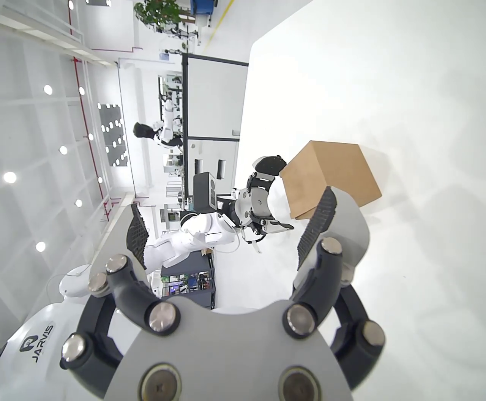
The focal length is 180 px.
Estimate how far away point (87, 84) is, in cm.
518.2
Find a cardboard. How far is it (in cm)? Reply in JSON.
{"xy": [321, 164], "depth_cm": 21.1}
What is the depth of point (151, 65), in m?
5.411
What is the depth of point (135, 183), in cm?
633.5
